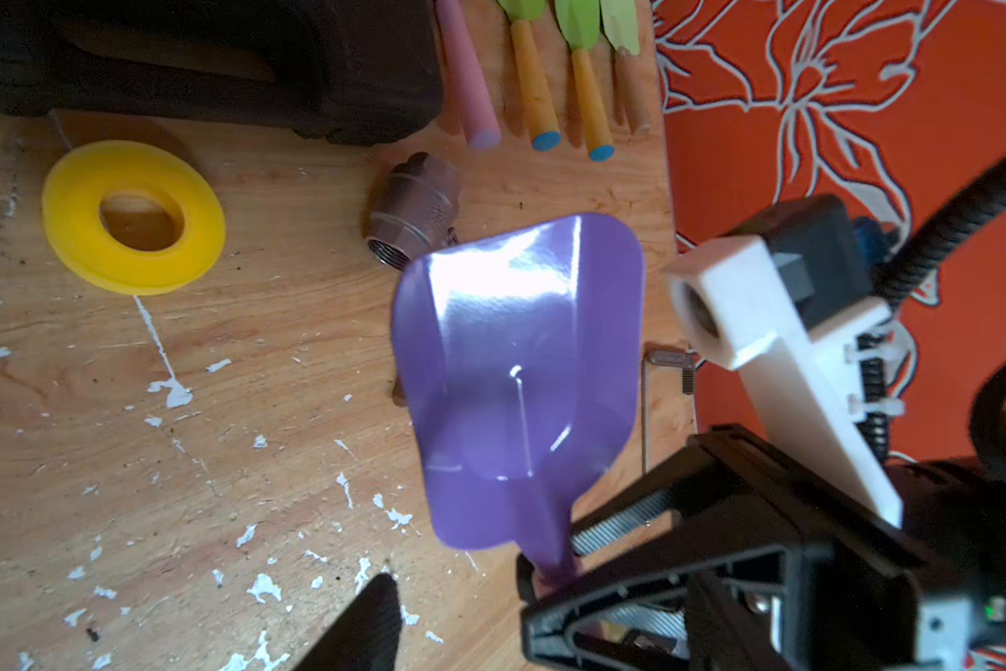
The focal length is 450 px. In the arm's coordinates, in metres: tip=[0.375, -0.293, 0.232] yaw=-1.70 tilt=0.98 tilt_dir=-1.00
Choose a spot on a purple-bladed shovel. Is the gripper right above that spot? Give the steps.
Purple-bladed shovel: pixel (480, 116)
Where the gripper would land: (241, 472)
Gap right in the picture ≈ 0.121 m
Gap up in the picture ≈ 0.217 m
Picture right, in the arm's axes = (cos(yaw), sin(yaw)) = (cos(-1.70), sin(-1.70)) = (-0.129, -0.992)
Picture up, in the arm's axes = (-sin(yaw), cos(yaw)) = (0.992, -0.129)
Move = gap right * picture right + gap up * picture up = 0.121 * (-0.129, -0.992) + 0.217 * (0.992, -0.129) = (0.200, -0.148) m
New position = tip + move = (0.375, -0.293) + (0.200, -0.148) = (0.575, -0.441) m
Length of the move = sqrt(0.200^2 + (-0.148)^2) = 0.249 m
Lined up (within 0.02 m)? 0.249 >= 0.02, so no
